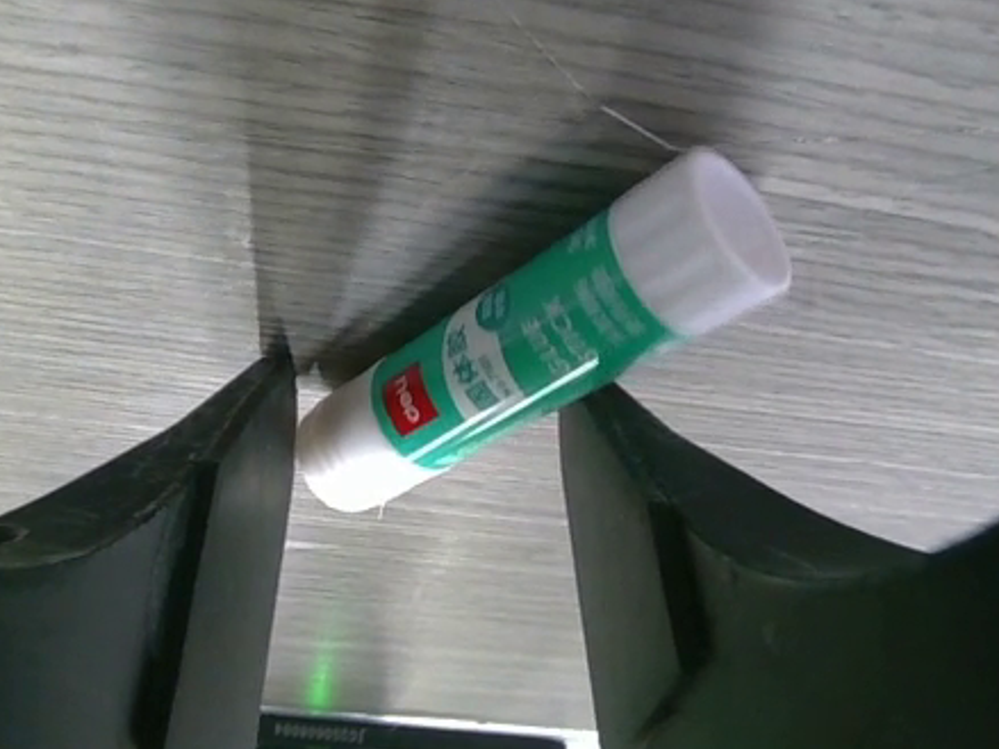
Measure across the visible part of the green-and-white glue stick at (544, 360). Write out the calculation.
Real size ≈ 2.0 cm
Edges: (500, 278), (568, 405)
Size in the image = √((568 − 500)² + (405 − 278)²) = 144 px
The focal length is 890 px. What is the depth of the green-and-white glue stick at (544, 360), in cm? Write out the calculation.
Depth = focal length × real size ÷ size in the image = 890 × 2.0 ÷ 144 = 12.4 cm
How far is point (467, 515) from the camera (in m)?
0.19
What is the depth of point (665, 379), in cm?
14.9
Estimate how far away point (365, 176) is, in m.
0.12
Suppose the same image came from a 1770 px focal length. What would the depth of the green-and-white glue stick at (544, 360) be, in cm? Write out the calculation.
Depth = focal length × real size ÷ size in the image = 1770 × 2.0 ÷ 144 = 24.6 cm
